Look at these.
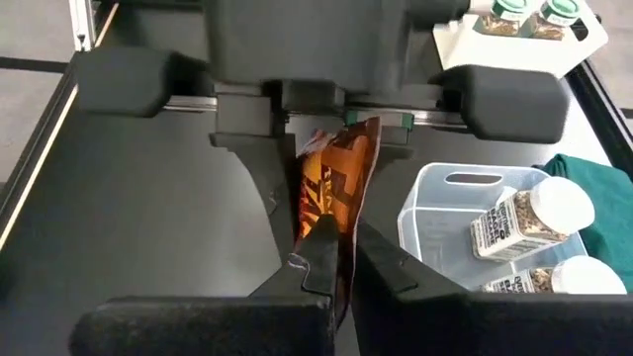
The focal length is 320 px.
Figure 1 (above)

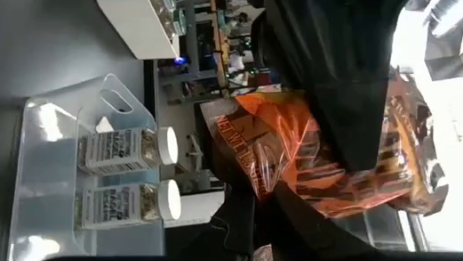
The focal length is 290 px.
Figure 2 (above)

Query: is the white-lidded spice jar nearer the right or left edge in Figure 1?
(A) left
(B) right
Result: (B)
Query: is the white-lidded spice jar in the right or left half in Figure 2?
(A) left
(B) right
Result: (A)
